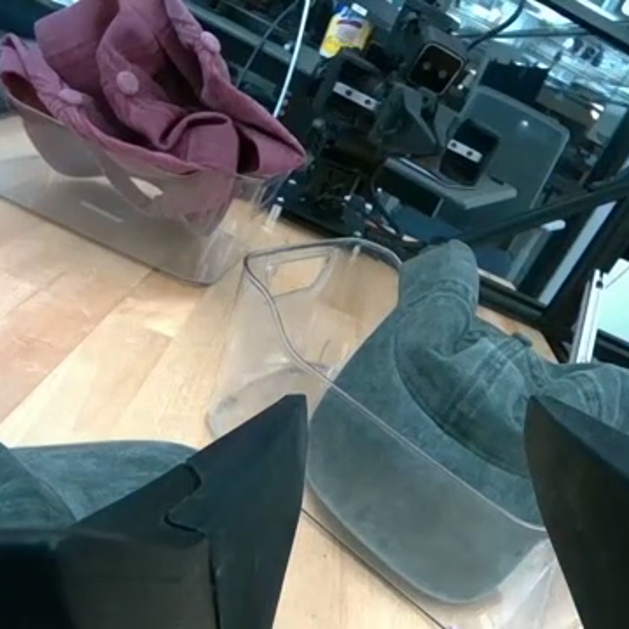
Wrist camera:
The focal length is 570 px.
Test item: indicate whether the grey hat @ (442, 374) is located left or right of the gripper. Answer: right
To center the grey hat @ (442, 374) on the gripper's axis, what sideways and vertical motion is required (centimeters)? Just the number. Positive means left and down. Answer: (-4.2, 8.8)
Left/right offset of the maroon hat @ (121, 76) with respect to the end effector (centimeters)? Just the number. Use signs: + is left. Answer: 19.1
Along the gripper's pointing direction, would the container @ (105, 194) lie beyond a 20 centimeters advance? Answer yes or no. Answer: Yes
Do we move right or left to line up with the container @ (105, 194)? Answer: left
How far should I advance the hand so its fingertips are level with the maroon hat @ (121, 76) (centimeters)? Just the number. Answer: 37.5
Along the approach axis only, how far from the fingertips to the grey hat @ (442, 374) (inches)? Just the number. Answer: 8.1
